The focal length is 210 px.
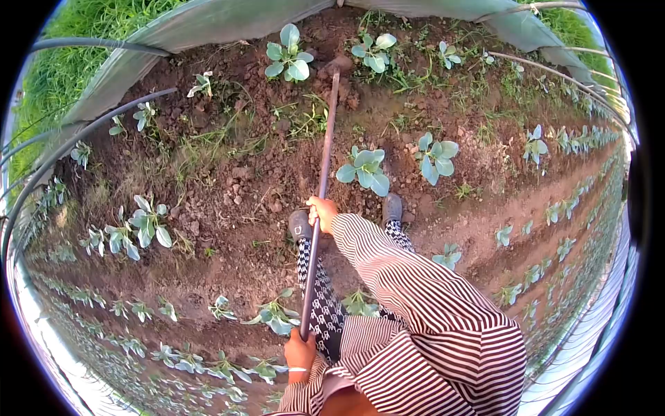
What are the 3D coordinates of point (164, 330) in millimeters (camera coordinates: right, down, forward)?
(-1343, 1138, 1184)

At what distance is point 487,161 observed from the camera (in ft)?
3.107

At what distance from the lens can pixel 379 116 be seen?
3.221 ft

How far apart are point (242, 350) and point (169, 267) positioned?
79.6cm

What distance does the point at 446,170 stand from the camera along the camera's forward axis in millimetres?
880

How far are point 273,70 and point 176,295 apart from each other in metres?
1.408

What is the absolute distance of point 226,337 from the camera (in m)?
1.192

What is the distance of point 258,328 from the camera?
1190 mm

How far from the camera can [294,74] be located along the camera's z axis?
748 millimetres

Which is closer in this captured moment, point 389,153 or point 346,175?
point 346,175

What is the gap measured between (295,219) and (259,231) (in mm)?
214

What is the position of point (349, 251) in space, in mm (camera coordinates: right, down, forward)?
(63, 116, 447)

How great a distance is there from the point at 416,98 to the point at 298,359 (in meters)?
1.208

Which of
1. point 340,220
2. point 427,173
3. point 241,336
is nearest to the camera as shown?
point 340,220

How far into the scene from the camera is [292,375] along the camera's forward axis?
358 millimetres

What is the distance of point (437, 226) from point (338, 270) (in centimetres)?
62.4

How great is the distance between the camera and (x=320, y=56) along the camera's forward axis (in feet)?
2.781

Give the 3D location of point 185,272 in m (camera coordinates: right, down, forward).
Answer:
(-0.854, 0.469, 1.086)

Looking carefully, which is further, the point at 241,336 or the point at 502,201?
the point at 241,336

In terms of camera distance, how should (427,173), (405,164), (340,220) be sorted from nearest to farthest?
(340,220)
(427,173)
(405,164)

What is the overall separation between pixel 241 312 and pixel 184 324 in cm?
59.6

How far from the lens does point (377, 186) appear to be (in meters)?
0.920

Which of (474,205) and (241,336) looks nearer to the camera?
(474,205)
